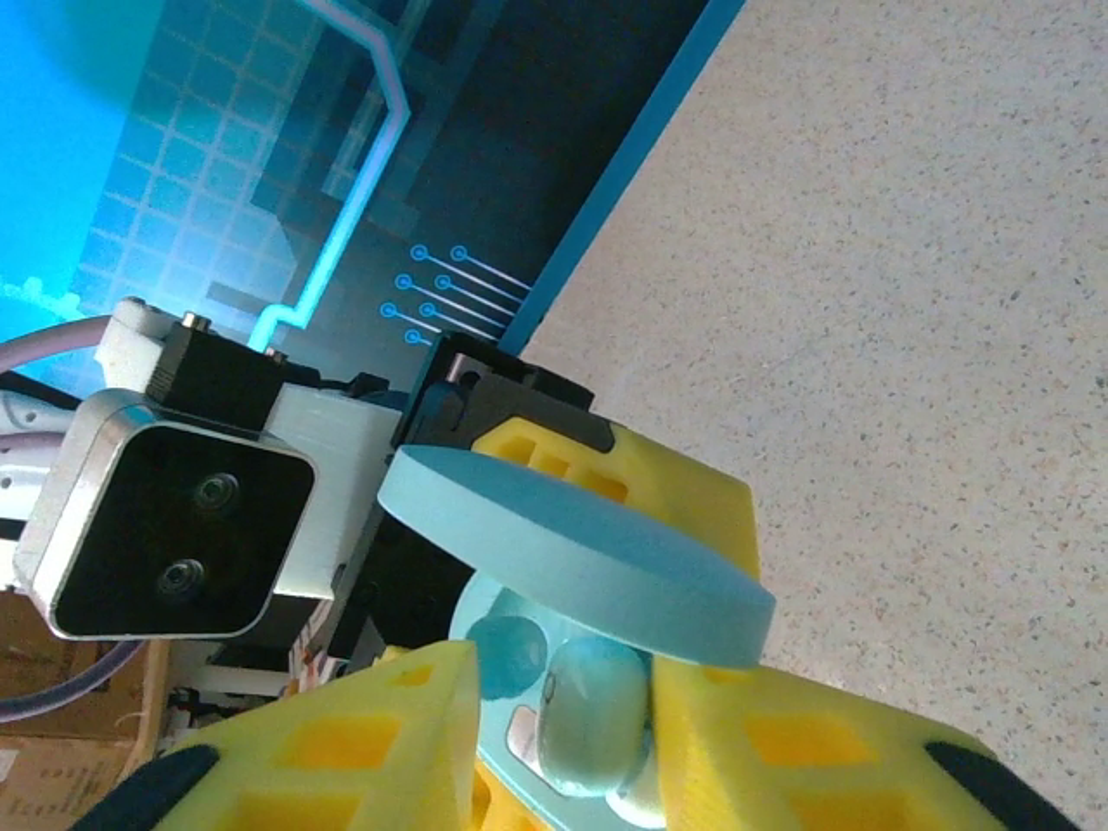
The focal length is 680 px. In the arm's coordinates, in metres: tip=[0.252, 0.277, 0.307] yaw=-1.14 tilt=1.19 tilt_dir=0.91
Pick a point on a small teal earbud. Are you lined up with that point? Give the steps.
Small teal earbud: at (598, 682)
Spot straight below the gripper: (566, 674)
Error right in the image: about 0.006 m
Error up in the image: about -0.002 m
Image right, in the arm's axes = (cos(yaw), sin(yaw)) = (cos(-1.14), sin(-1.14)) = (0.418, -0.909)
Image up, in the arm's axes = (-sin(yaw), cos(yaw)) = (0.909, 0.418)
Move = error right * image right + error up * image up = 0.006 * (0.418, -0.909) + (-0.002) * (0.909, 0.418) = (0.001, -0.006) m
New position = tip + move = (0.252, 0.277) + (0.001, -0.006) = (0.253, 0.271) m
Length of the move = sqrt(0.001^2 + (-0.006)^2) = 0.006 m
Lined up (within 0.02 m)? 0.006 < 0.02, so yes
